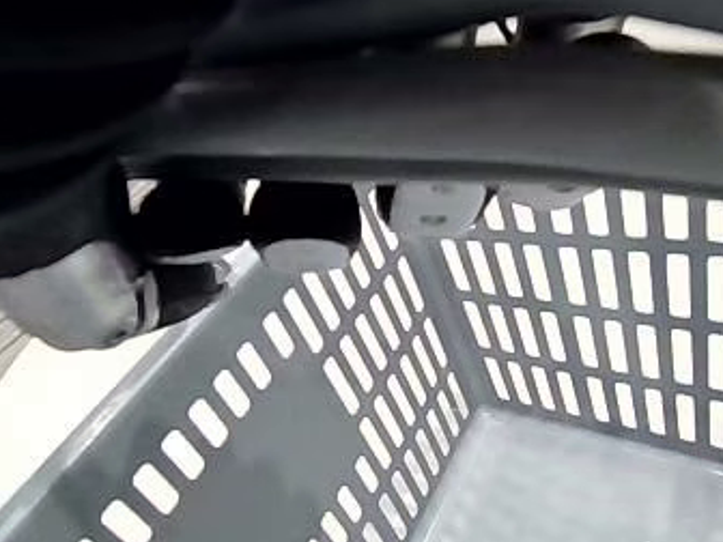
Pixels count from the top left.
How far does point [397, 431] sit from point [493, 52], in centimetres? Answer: 25.1 cm
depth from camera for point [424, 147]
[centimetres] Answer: 7.4 cm
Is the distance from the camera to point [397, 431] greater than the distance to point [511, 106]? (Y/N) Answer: Y
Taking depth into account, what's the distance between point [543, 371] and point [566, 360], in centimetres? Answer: 1.6 cm
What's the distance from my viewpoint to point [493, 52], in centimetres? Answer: 7.3 cm
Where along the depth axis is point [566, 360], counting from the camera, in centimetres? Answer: 32.1 cm
